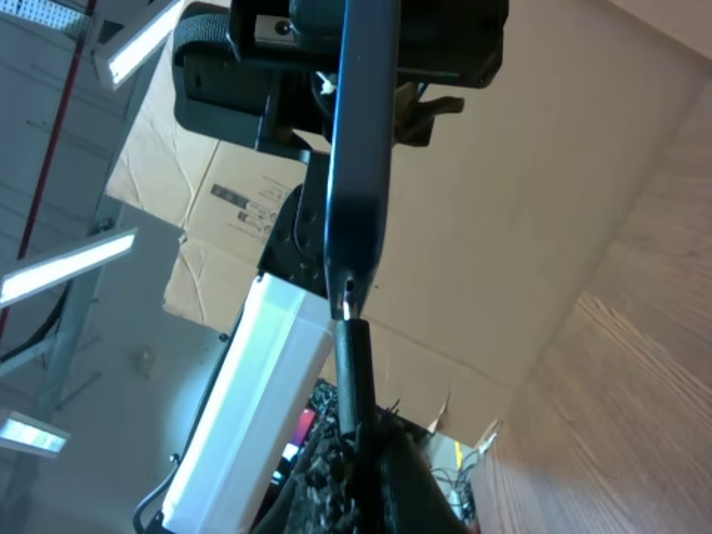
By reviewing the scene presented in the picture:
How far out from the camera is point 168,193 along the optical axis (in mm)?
835

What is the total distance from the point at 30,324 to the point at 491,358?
4180mm

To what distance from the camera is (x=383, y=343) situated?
907 mm

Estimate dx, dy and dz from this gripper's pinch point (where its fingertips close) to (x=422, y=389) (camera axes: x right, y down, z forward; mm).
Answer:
(124, 201, 826)

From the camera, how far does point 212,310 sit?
2.825 feet

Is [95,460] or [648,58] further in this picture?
[95,460]

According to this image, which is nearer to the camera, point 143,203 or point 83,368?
point 143,203

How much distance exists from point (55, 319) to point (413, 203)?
4.052 meters

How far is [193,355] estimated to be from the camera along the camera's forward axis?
4121 mm

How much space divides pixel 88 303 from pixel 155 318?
1.854ft

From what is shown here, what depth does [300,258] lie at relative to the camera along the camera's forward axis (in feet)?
0.860

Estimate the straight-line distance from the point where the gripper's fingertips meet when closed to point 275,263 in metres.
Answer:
0.182

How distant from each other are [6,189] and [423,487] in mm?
4351

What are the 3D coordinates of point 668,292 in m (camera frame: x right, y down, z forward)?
(0.409, 0.034, 0.609)

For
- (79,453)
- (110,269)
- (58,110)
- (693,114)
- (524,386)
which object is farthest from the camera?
(79,453)

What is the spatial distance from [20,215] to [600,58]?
414.8 cm

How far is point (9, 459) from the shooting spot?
13.646 ft

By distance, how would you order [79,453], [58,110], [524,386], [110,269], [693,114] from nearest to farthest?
1. [693,114]
2. [524,386]
3. [58,110]
4. [110,269]
5. [79,453]

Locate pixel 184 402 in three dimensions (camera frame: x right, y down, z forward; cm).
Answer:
(-147.7, 117.5, 422.0)

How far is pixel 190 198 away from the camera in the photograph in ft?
2.734

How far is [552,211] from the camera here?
82.1 centimetres

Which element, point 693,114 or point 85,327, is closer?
point 693,114

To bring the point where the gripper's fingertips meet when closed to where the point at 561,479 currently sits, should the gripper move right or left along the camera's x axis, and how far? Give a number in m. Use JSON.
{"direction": "right", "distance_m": 0.282}

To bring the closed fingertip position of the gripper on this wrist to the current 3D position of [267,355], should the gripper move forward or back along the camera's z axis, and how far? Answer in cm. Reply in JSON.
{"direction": "forward", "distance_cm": 18.1}

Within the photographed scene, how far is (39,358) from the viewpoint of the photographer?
403.5 centimetres

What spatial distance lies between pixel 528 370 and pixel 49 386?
14.549 feet

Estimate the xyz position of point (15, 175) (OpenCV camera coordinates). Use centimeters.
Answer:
(-246.7, -66.3, 356.2)
